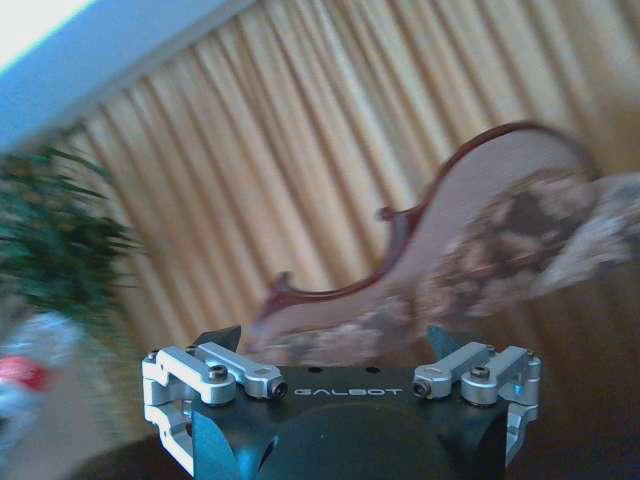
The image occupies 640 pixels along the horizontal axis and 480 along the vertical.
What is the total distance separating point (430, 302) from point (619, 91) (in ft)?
5.11

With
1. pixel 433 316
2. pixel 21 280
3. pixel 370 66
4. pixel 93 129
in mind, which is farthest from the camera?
pixel 93 129

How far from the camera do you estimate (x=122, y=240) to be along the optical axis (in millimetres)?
2194

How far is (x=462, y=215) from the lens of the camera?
158.4 centimetres

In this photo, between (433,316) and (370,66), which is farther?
(370,66)

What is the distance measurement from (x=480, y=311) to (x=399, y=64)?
1.45 m

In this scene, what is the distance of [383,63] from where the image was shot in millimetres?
2154

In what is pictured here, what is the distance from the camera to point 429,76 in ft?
6.96

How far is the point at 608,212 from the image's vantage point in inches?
46.40

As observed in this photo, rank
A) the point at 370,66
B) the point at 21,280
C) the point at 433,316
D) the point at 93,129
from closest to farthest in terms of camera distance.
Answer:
1. the point at 433,316
2. the point at 21,280
3. the point at 370,66
4. the point at 93,129

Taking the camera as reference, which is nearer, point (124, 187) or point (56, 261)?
point (56, 261)

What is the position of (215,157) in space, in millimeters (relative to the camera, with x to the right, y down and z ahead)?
(-619, -524, 2414)

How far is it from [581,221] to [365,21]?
1.56 metres

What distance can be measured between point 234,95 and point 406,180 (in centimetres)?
113.7

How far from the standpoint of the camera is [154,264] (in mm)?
2595

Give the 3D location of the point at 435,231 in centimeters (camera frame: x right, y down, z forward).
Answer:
(50.4, -4.5, 164.8)

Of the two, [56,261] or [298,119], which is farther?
[298,119]

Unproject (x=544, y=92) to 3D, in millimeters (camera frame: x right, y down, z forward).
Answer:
(1181, -775, 2005)

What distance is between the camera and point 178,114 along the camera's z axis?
2422 mm

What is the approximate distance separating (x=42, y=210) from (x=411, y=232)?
5.988 ft

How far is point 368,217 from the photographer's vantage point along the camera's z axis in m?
2.28

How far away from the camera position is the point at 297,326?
172.9cm

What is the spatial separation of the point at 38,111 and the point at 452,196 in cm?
228.4
